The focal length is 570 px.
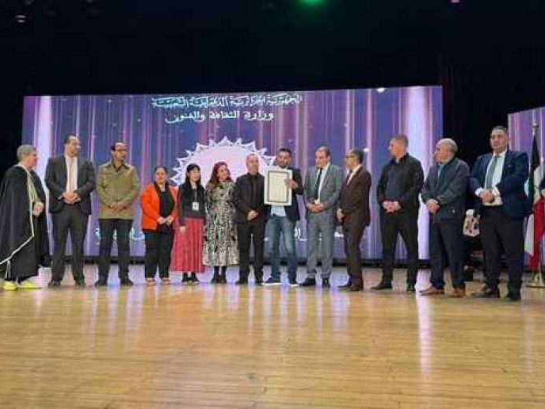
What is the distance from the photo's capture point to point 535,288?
5.17 m

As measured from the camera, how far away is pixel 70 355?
1827mm

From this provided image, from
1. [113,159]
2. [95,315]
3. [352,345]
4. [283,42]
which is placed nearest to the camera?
[352,345]

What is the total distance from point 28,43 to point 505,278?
24.4 feet

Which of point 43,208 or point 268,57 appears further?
point 268,57

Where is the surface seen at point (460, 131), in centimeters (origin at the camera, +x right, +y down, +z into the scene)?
(260, -100, 784)

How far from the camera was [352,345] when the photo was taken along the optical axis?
2.05 meters

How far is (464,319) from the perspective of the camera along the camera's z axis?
9.17 ft

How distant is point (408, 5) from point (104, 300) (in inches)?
235

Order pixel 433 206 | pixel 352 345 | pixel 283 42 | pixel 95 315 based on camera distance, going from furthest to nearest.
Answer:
pixel 283 42, pixel 433 206, pixel 95 315, pixel 352 345

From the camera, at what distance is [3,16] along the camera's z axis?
8030mm

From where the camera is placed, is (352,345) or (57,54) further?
(57,54)

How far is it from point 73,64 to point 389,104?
191 inches

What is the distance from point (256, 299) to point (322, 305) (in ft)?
1.69

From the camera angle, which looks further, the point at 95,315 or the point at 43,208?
the point at 43,208

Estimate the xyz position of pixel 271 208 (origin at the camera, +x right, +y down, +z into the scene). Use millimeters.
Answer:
(-10, 39, 5172)

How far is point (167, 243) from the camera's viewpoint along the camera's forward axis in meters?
5.19

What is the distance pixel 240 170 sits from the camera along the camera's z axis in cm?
856

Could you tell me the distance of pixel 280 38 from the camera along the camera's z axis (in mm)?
8335

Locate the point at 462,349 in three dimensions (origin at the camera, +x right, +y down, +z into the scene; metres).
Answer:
(0.67, 0.51, 1.99)

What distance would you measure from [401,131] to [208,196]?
4.02 meters

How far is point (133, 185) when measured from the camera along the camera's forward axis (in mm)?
5031

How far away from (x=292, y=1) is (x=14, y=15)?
3.86m
